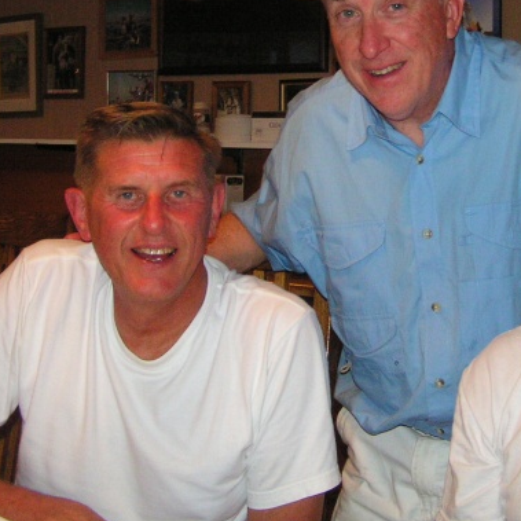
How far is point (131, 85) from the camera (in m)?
4.630
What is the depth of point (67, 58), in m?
4.806
